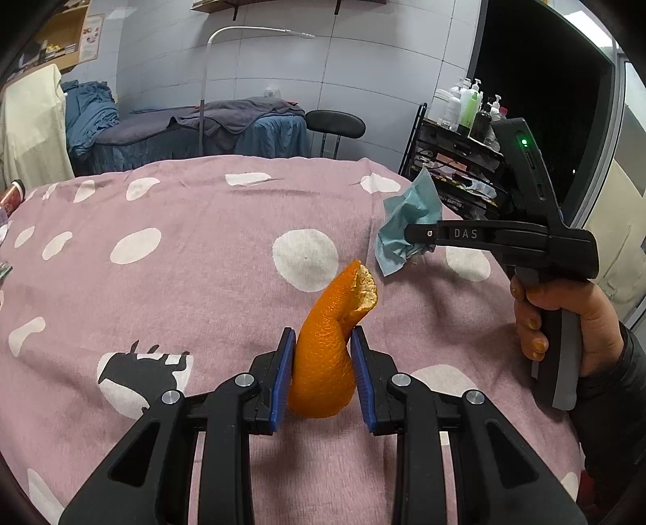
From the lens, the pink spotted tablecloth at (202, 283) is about 20 centimeters away.
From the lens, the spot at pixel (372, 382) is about 8 centimeters away.
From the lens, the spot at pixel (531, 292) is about 13 centimeters away.
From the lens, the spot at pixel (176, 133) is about 73 centimeters away.
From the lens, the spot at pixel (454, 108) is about 71 centimeters away.
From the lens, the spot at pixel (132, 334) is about 14 centimeters away.
